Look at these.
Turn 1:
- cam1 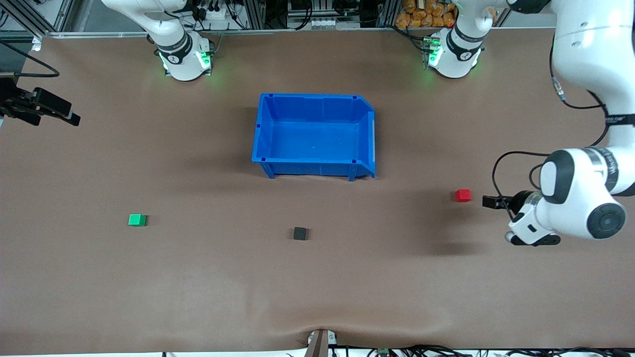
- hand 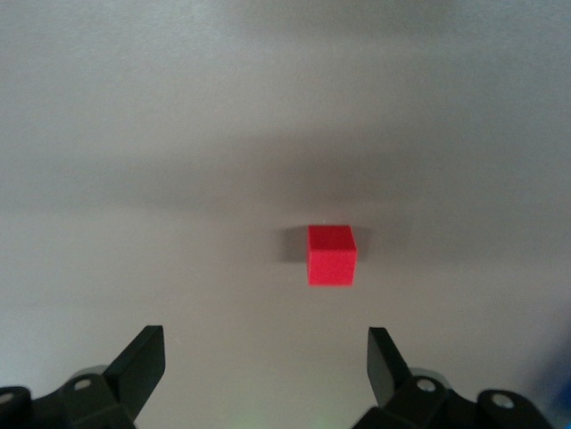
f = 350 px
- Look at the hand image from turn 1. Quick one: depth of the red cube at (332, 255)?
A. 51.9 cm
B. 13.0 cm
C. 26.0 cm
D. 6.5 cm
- C
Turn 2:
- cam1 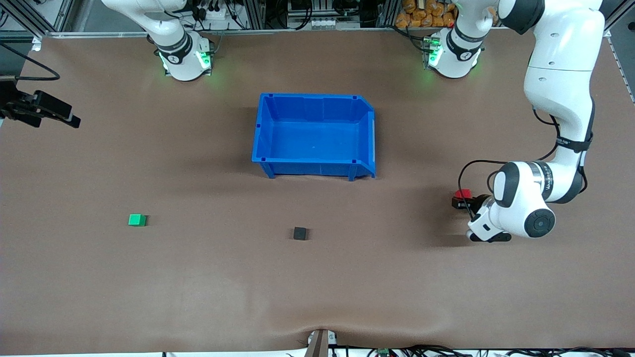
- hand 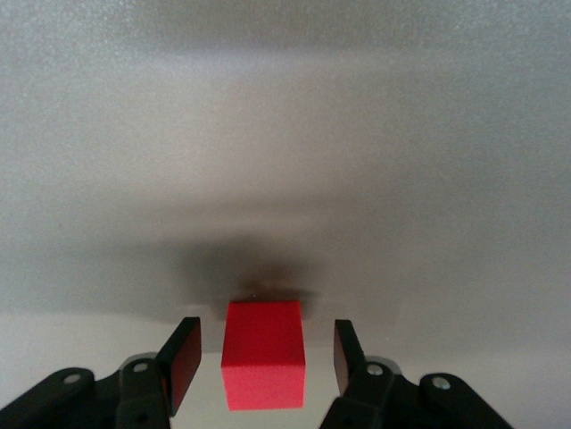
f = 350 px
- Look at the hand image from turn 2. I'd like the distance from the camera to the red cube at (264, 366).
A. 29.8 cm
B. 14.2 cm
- B
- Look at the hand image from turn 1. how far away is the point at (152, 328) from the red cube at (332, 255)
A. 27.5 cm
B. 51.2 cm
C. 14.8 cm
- C
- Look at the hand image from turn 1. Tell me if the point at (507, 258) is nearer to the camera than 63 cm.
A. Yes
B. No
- A
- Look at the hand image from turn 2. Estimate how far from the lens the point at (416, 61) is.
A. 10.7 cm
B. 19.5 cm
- A
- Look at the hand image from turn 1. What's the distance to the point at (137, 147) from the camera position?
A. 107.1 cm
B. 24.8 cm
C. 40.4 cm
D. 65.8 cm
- B
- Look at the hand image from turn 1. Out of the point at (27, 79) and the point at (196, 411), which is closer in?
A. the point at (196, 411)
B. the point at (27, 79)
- B
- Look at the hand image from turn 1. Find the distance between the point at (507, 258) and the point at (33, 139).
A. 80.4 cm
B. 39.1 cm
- B
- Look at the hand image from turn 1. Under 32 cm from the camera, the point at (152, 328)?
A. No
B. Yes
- B
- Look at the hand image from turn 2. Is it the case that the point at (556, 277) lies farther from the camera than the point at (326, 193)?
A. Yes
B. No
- A
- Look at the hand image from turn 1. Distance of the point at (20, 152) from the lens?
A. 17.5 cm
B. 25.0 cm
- B
